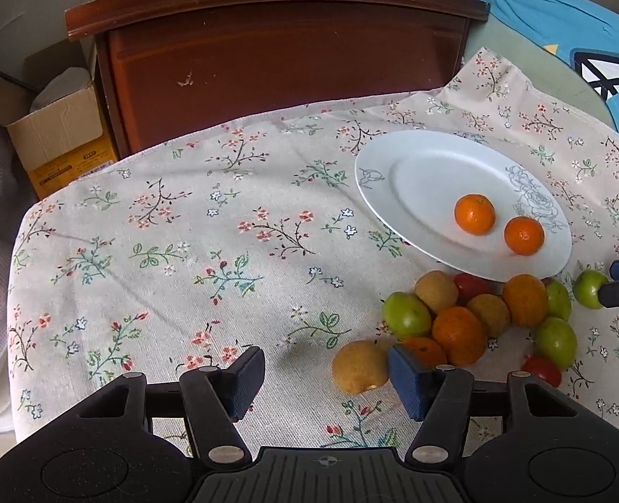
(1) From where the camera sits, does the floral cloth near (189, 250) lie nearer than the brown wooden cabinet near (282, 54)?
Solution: Yes.
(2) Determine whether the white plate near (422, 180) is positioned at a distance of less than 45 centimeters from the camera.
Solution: Yes.
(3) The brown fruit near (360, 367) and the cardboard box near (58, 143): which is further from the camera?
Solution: The cardboard box.
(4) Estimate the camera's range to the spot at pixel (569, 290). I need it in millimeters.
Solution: Around 219 millimeters.
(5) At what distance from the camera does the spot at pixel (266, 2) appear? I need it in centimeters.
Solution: Around 25.2 centimeters.
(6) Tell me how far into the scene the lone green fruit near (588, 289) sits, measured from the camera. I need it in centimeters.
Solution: Around 19.9 centimeters.
